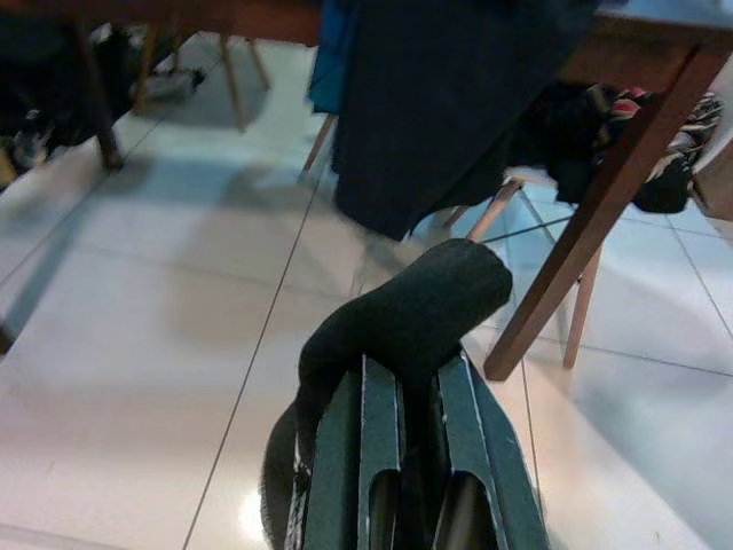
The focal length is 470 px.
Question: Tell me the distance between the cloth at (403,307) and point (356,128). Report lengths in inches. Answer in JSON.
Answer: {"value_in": 17.2}

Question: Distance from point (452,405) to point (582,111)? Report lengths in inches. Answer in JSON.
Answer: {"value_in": 35.5}

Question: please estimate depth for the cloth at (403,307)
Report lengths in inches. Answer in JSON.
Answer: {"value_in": 3.5}

